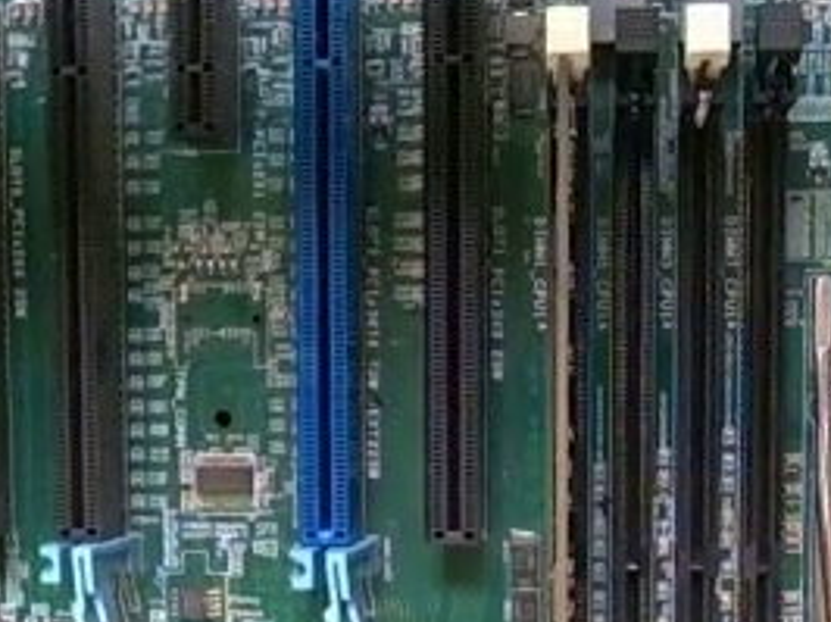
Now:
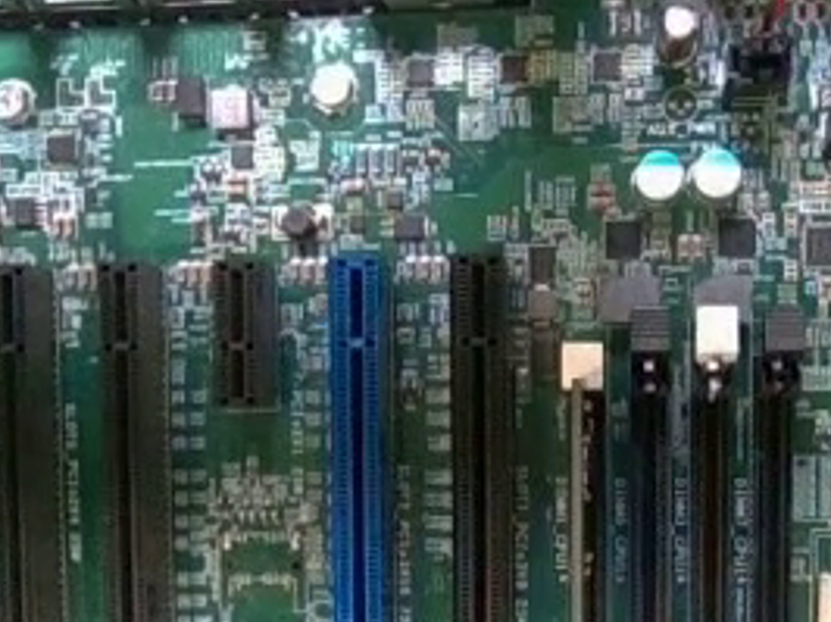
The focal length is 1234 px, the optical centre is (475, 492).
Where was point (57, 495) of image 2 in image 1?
[1, 246]
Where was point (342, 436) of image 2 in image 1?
[306, 168]
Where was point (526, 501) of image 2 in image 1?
[502, 244]
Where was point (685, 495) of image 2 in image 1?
[672, 234]
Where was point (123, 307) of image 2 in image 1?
[71, 28]
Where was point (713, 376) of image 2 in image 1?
[703, 93]
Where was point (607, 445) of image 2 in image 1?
[589, 179]
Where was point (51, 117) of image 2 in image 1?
out of view
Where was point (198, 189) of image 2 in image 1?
out of view
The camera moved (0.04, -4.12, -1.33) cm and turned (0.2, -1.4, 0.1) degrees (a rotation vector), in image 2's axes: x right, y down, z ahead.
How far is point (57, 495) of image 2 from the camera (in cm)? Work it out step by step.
Match in image 1: (1, 246)
Lens distortion: small
Corrected for the turn = (1, 246) rotated by (-0.2, 1.4, -0.1) degrees = (35, 253)
Disparity in y = 253 - 495 = -242 px
Pixels from centre = 253 - 492 = -239 px
Depth = (focal length × move down - pixels from centre × move ahead) / disparity = (1234 × (-4.12) - (-239) × (-1.33)) / (-242) = (-5084.08 - 317.87) / (-242) = -5401.95 / (-242) = 22.3 cm
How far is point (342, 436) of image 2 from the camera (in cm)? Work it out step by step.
Match in image 1: (306, 168)
Lens distortion: small
Corrected for the turn = (306, 168) rotated by (-0.2, 1.4, -0.1) degrees = (336, 174)
Disparity in y = 174 - 436 = -262 px
Pixels from centre = 174 - 492 = -318 px
Depth = (focal length × move down - pixels from centre × move ahead) / disparity = (1234 × (-4.12) - (-318) × (-1.33)) / (-262) = (-5084.08 - 422.94) / (-262) = -5507.02 / (-262) = 21.0 cm
